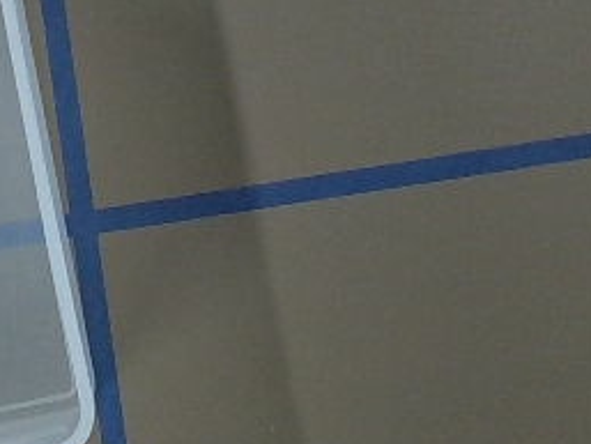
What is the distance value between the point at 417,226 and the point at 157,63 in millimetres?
125

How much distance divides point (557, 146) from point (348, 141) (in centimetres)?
8.4

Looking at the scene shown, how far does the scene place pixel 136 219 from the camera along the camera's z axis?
1.418ft

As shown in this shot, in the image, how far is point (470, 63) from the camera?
451 millimetres

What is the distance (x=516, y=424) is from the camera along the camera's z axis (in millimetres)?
434

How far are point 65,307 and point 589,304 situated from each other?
21.9 cm

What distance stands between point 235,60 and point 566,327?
17.1cm

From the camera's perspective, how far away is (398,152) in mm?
444

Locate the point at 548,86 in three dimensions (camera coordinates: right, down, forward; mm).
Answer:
(102, -55, 452)

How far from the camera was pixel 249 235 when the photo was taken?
0.435 metres

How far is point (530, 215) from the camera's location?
1.461 ft

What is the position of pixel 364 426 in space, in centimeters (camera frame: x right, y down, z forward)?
(2.7, 8.1, 42.9)

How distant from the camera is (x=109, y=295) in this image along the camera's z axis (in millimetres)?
427

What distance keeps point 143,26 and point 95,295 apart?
0.113 meters

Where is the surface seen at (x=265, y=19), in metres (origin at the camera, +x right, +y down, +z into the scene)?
(-0.013, -0.083, 0.446)

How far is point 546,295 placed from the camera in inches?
17.39

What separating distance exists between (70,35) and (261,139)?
9.0 cm

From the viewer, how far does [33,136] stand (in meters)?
0.334
